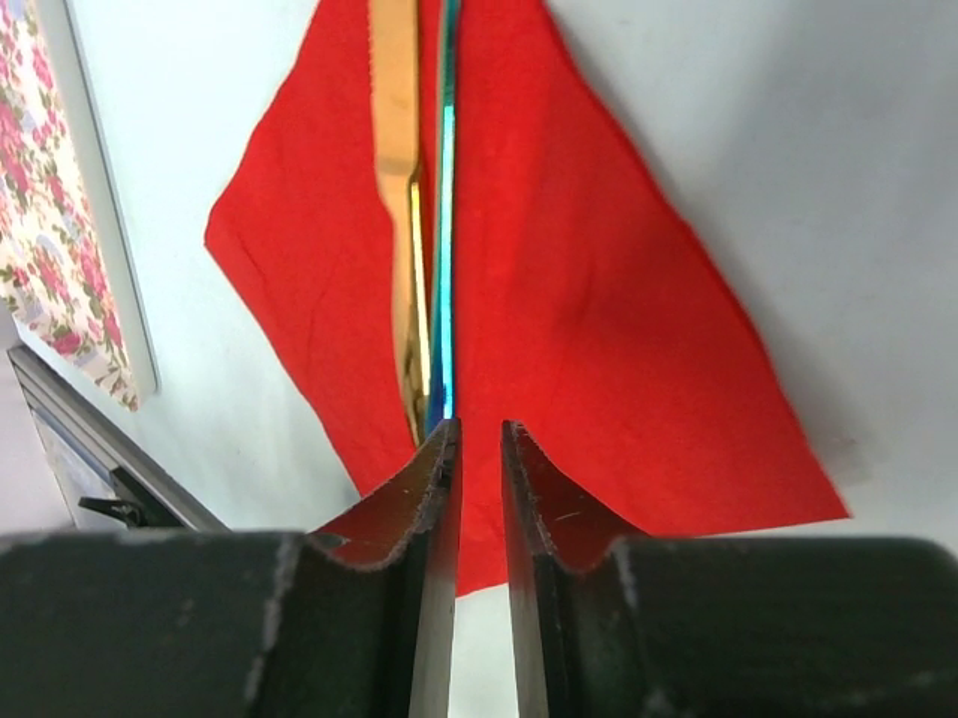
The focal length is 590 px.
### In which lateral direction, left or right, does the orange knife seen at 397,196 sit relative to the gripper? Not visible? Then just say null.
left

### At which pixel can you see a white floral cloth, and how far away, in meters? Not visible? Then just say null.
38,196, 0.380 m

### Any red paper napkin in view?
yes

